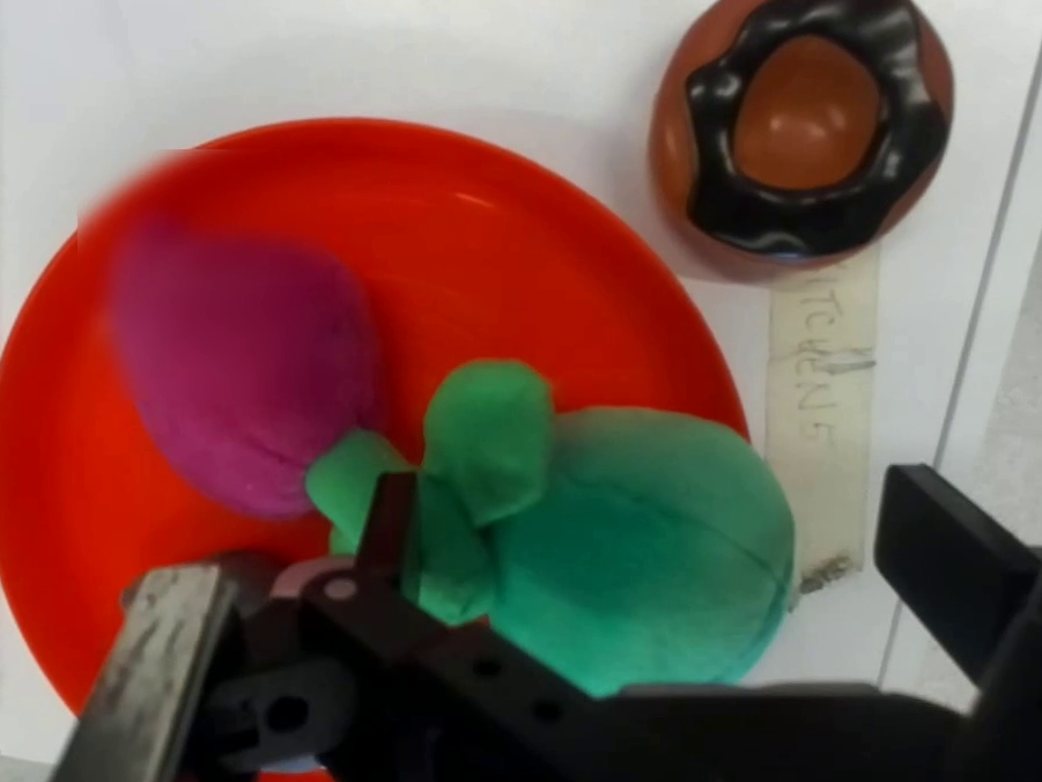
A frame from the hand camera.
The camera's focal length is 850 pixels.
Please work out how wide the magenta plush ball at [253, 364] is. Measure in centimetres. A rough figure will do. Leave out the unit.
6
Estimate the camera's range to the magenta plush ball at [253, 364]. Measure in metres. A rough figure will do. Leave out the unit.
0.17
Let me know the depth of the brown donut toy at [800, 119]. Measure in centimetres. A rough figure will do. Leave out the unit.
17
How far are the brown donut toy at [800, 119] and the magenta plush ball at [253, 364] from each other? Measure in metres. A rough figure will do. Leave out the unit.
0.12
